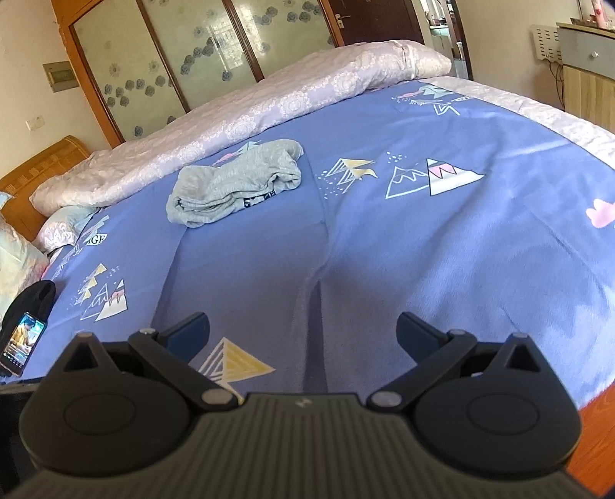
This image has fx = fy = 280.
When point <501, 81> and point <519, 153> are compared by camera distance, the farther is point <501, 81>.
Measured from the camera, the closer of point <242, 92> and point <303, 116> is point <303, 116>.
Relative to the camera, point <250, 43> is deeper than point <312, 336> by 1.52 m.
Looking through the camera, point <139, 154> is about 1.21 m away.
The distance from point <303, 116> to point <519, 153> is 0.67 m.
